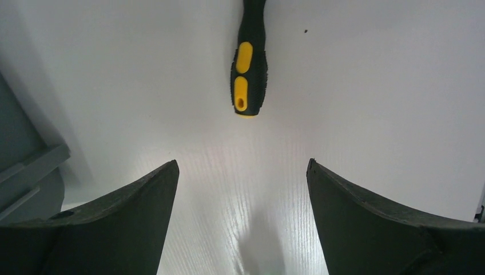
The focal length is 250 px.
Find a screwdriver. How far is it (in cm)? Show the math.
Position in the image: (250, 65)
Edge pixels: (234, 59), (265, 59)
Size in pixels = 265 - 234 = 31 px
Physical size ≈ 2.5 cm
Distance from the camera = focal length * physical size / size in pixels = 250 * 2.5 / 31 = 20.2 cm
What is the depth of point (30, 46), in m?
0.214
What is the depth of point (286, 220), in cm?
29.0
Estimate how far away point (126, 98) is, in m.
0.232
